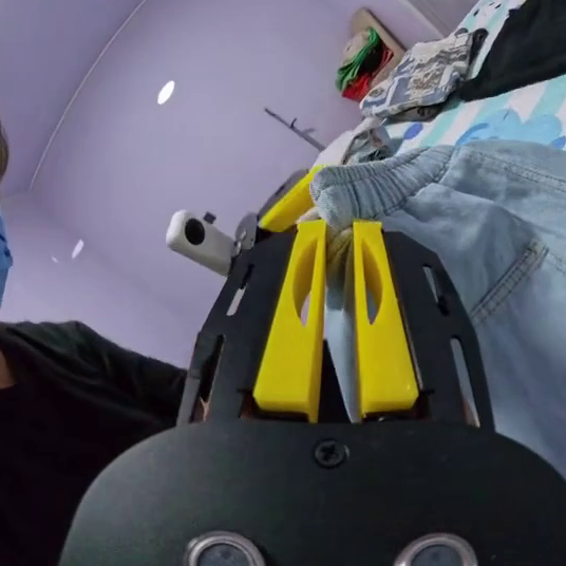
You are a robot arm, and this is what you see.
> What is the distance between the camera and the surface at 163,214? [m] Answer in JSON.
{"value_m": 2.63}
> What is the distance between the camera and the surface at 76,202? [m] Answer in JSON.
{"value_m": 2.60}
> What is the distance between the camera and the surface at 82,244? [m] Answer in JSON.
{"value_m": 2.81}
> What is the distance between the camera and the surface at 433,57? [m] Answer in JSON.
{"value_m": 0.53}
